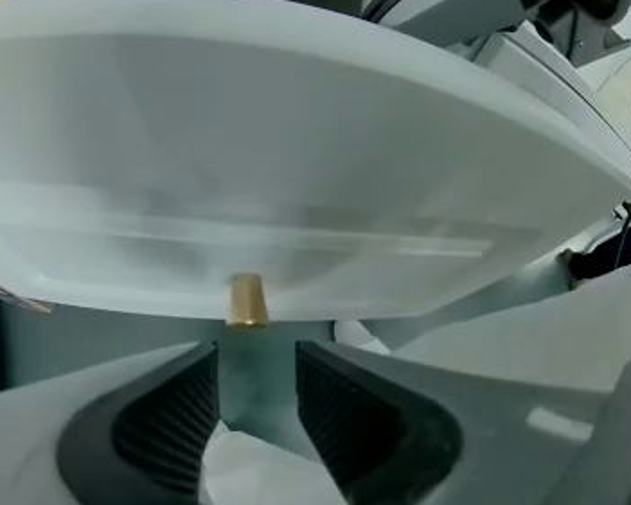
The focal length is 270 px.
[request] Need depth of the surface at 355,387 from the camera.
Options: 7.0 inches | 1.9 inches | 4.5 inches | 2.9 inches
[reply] 2.9 inches
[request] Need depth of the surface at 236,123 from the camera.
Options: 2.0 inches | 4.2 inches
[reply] 2.0 inches
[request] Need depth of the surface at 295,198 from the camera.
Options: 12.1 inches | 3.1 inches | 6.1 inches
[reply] 3.1 inches
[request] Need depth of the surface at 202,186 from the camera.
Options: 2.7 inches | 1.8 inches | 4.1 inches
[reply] 2.7 inches
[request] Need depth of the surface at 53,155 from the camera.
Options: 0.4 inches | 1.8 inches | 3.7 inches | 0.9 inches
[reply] 1.8 inches
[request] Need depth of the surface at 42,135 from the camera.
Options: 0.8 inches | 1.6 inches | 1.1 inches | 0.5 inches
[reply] 1.6 inches
